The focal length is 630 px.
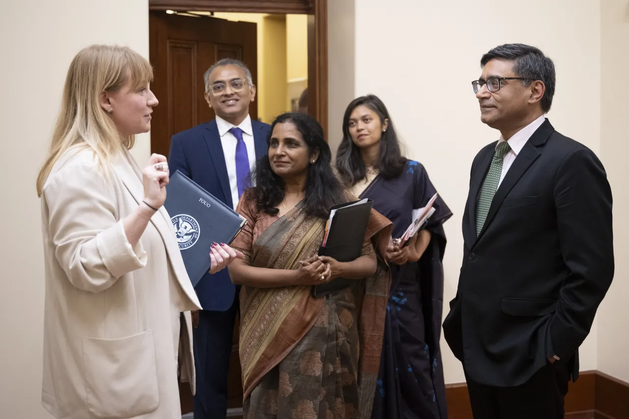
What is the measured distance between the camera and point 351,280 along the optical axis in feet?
8.78

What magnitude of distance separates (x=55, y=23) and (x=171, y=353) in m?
2.17

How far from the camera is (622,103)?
3590 mm

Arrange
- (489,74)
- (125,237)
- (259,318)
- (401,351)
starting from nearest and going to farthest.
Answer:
1. (125,237)
2. (489,74)
3. (259,318)
4. (401,351)

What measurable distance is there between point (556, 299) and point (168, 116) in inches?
105

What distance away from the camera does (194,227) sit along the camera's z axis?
6.61 feet

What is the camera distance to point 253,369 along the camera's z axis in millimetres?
2490

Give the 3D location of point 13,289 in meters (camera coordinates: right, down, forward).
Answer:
(-1.51, 0.40, 3.15)

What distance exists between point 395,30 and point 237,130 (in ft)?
3.79

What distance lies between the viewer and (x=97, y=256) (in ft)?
4.80

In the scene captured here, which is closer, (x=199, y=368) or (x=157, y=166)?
(x=157, y=166)

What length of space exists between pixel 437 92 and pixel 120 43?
1.78 metres

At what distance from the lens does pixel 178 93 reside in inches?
153

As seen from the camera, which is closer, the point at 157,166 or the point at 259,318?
the point at 157,166

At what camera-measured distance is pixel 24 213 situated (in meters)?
3.15

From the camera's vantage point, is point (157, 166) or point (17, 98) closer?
point (157, 166)

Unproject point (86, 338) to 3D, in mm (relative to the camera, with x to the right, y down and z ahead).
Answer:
(-566, 319, 1552)

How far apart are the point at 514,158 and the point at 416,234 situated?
110 centimetres

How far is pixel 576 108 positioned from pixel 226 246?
2661 mm

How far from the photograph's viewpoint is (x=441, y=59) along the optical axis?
12.0 ft

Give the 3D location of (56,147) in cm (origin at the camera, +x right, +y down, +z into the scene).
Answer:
(-67, -16, 162)

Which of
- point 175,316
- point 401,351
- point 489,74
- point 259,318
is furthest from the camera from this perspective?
point 401,351

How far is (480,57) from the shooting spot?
3688mm
